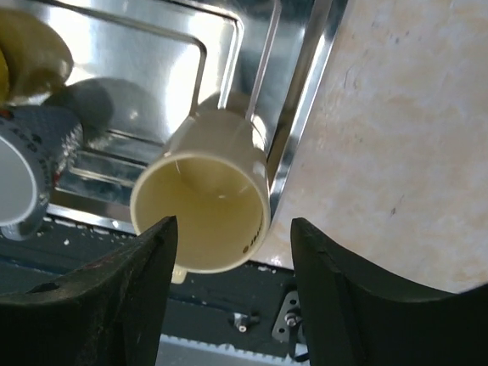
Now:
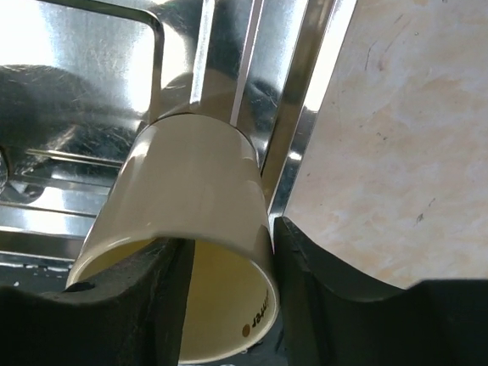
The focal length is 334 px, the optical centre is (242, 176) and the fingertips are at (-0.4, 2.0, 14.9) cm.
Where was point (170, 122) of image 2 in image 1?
[203, 114]
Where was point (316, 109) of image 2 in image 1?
[307, 113]
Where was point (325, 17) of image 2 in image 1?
[314, 48]
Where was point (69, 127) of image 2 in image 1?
[133, 116]
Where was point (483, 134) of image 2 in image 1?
[437, 142]
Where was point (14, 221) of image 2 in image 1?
[76, 185]
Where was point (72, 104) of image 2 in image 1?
[138, 100]
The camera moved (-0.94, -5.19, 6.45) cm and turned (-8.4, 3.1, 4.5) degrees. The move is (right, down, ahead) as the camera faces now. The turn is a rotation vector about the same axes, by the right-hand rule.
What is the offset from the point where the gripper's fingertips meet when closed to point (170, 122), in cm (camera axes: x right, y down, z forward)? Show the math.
Match in image 1: (203, 114)
Lens distortion: small
With the camera's turn undone = (203, 114) rotated by (8.4, -3.1, -4.5) degrees = (176, 65)
Shift in y = 65 - 122 = -57 px
Pixels from centre = 65 - 176 = -111 px
Depth = (focal length * move down - pixels from centre * move ahead) / shift = (334 * (-5.19) - (-111) * 6.45) / (-57) = (-1733.46 - (-715.95)) / (-57) = -1017.51 / (-57) = 17.9 cm
Right of the camera = (x - centre x) * depth / focal length = (170 - 242) * 17.9 / 334 = -3.9 cm
Down from the camera = (y - centre y) * depth / focal length = (122 - 176) * 17.9 / 334 = -2.9 cm
Offset = (right, down, depth) - fingertips = (-3.9, -2.9, 17.9) - (-0.4, 2.0, 14.9) = (-3.5, -4.9, 3.0) cm
Between the fingers? no
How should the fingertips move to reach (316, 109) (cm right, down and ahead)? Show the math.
Match in image 1: (307, 113)
Lens distortion: small
With the camera's turn undone = (307, 113) rotated by (8.4, -3.1, -4.5) degrees = (283, 57)
Shift in y = 57 - 109 = -52 px
Pixels from centre = 57 - 176 = -119 px
Depth = (focal length * move down - pixels from centre * move ahead) / shift = (334 * (-5.19) - (-119) * 6.45) / (-52) = (-1733.46 - (-767.55)) / (-52) = -965.91 / (-52) = 18.6 cm
Right of the camera = (x - centre x) * depth / focal length = (316 - 242) * 18.6 / 334 = 4.1 cm
Down from the camera = (y - centre y) * depth / focal length = (109 - 176) * 18.6 / 334 = -3.7 cm
Offset = (right, down, depth) - fingertips = (4.1, -3.7, 18.6) - (-0.4, 2.0, 14.9) = (4.5, -5.7, 3.7) cm
Between the fingers? no
